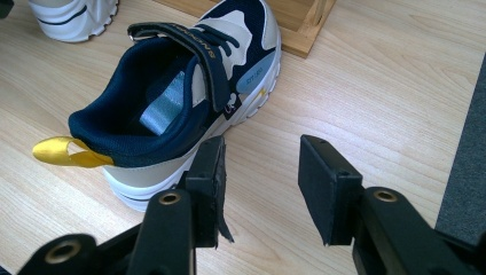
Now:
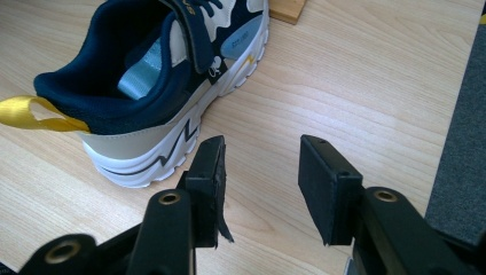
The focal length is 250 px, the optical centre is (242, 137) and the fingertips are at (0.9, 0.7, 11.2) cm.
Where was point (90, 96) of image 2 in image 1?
[118, 135]
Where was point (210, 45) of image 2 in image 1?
[227, 83]
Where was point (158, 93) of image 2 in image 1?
[179, 130]
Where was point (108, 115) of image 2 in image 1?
[133, 153]
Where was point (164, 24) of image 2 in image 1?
[188, 68]
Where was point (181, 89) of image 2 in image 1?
[199, 126]
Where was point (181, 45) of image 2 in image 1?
[202, 86]
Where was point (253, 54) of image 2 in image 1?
[266, 87]
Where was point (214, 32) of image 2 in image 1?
[231, 70]
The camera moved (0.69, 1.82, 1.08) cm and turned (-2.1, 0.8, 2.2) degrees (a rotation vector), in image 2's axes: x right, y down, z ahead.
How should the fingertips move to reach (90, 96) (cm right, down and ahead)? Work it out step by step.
Match in image 1: (118, 135)
Lens distortion: small
Without the rotation = (118, 135) rotated by (2.1, -0.8, -2.2) degrees = (113, 131)
Shift in y = 131 - 96 = 35 px
Pixels from centre = 131 - 137 = -6 px
Depth = (focal length * move down - pixels from centre * move ahead) / shift = (250 * 1.82 - (-6) * 1.08) / 35 = (455 - (-6.48)) / 35 = 461.48 / 35 = 13.2 cm
Right of the camera = (x - centre x) * depth / focal length = (90 - 242) * 13.2 / 250 = -8.0 cm
Down from the camera = (y - centre y) * depth / focal length = (96 - 137) * 13.2 / 250 = -2.2 cm
Offset = (right, down, depth) - fingertips = (-8.0, -2.2, 13.2) - (0.9, 0.7, 11.2) = (-8.9, -2.9, 2.0) cm
Between the fingers? no
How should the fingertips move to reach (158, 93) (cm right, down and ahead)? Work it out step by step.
Match in image 1: (179, 130)
Lens distortion: small
Without the rotation = (179, 130) rotated by (2.1, -0.8, -2.2) degrees = (175, 123)
Shift in y = 123 - 93 = 30 px
Pixels from centre = 123 - 137 = -14 px
Depth = (focal length * move down - pixels from centre * move ahead) / shift = (250 * 1.82 - (-14) * 1.08) / 30 = (455 - (-15.12)) / 30 = 470.12 / 30 = 15.7 cm
Right of the camera = (x - centre x) * depth / focal length = (158 - 242) * 15.7 / 250 = -5.3 cm
Down from the camera = (y - centre y) * depth / focal length = (93 - 137) * 15.7 / 250 = -2.8 cm
Offset = (right, down, depth) - fingertips = (-5.3, -2.8, 15.7) - (0.9, 0.7, 11.2) = (-6.2, -3.5, 4.5) cm
Between the fingers? no
